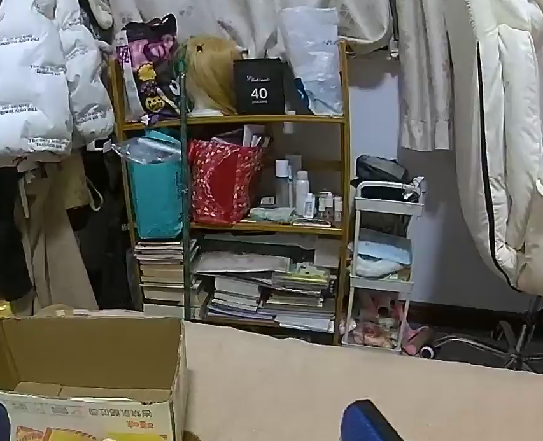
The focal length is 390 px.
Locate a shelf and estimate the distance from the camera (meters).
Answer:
(283, 228), 1.165 meters

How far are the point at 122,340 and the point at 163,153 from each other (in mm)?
774

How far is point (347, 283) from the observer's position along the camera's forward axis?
118.6cm

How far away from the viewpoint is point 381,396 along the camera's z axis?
471 mm

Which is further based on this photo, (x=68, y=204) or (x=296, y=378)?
(x=68, y=204)

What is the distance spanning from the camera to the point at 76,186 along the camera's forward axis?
1158mm

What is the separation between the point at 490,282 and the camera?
1373 mm

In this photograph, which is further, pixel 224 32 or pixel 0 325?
pixel 224 32

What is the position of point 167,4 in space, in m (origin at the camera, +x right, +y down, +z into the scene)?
(-0.307, -0.769, 1.198)

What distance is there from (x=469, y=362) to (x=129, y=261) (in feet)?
3.92

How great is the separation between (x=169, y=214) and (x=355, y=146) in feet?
2.23

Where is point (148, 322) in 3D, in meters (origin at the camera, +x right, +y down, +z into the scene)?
(-0.138, 0.114, 0.416)

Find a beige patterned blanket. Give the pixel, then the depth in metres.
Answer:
[294, 408], 0.443 metres

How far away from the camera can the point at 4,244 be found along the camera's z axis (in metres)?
0.99

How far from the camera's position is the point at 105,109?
1052mm

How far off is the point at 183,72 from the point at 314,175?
0.54 m

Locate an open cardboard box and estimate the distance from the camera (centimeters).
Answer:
(76, 408), 27.8 centimeters

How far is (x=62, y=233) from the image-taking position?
44.35 inches

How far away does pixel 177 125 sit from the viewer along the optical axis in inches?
44.44

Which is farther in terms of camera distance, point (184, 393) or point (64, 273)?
point (64, 273)
